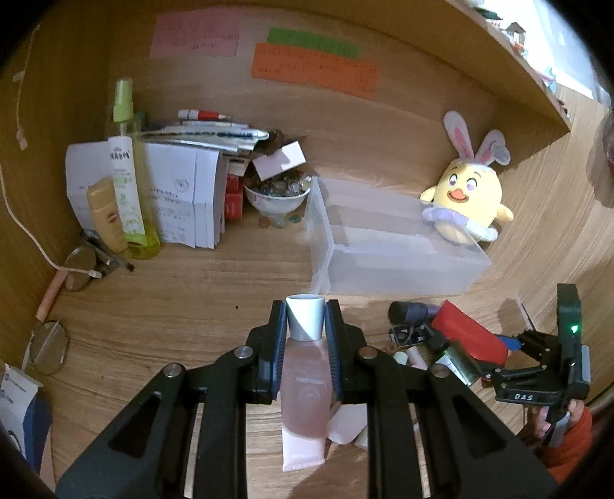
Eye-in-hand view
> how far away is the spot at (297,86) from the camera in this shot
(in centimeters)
About 31.2 centimeters.
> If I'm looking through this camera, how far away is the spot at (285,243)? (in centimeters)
The spot at (285,243) sits about 33.2 centimeters away.
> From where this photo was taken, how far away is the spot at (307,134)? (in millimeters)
It's 370 millimeters away.
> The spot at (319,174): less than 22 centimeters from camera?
No
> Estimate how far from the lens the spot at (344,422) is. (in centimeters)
It's about 13.4 centimeters away.
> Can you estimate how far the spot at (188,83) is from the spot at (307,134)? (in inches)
Straight line: 8.7 inches.
